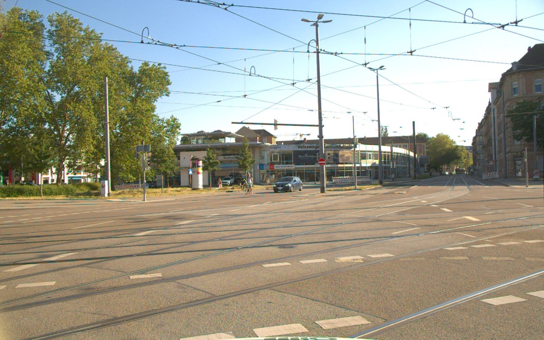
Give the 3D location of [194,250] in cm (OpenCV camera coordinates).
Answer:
(-178, 172, 998)

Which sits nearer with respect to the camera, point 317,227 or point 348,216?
point 317,227

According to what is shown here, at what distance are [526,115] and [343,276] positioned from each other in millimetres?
62136

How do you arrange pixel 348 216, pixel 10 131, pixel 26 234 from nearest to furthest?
pixel 26 234 < pixel 348 216 < pixel 10 131

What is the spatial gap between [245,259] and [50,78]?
181 feet

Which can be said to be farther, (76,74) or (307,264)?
(76,74)

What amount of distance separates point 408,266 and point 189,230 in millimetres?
7966

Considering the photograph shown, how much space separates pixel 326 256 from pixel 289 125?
30554 mm

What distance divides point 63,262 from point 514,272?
313 inches

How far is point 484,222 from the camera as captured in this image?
13378 mm

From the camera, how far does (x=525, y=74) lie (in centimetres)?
6803

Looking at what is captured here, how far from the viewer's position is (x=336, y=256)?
870cm

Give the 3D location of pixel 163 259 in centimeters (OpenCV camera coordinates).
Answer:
(-216, 169, 877)

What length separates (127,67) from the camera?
63502 millimetres

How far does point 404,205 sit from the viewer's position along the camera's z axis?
21326 millimetres

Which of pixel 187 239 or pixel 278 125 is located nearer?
pixel 187 239

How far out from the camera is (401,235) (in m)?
11.2

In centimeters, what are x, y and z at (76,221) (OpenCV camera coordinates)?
(-809, 207, 1847)

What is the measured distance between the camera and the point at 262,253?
914cm

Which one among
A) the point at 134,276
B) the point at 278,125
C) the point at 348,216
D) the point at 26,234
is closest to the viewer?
the point at 134,276

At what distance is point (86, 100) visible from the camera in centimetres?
4900

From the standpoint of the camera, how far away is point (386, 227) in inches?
509

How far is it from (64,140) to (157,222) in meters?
38.5
